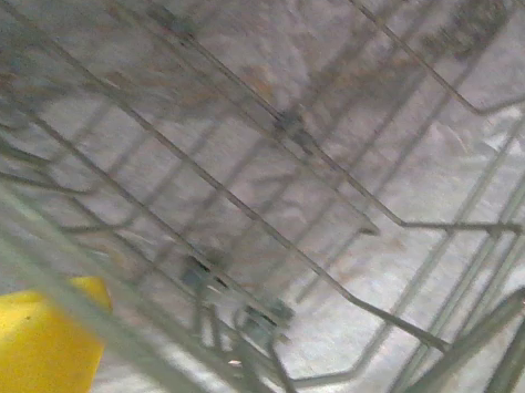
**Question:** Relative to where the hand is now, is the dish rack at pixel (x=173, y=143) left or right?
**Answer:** left

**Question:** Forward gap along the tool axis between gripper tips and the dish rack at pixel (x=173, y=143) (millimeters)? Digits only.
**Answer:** 213

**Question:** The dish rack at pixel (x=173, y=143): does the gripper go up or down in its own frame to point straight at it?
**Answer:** down

